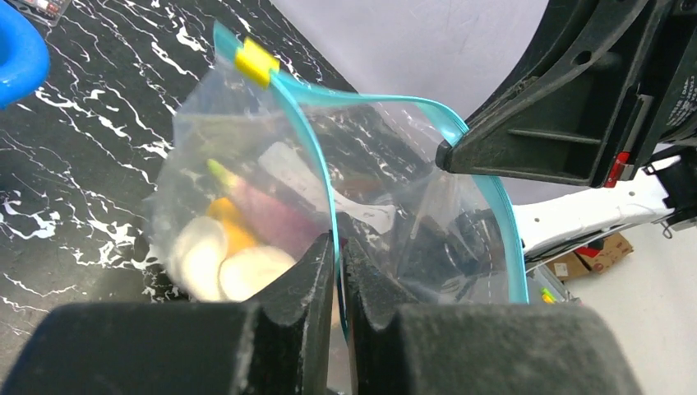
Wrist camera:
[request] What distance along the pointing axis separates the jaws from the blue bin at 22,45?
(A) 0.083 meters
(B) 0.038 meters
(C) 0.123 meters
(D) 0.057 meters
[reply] C
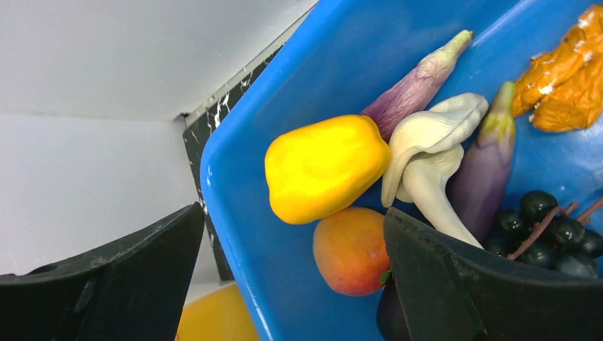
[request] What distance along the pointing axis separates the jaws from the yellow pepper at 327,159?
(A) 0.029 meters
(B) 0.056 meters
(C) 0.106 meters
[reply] B
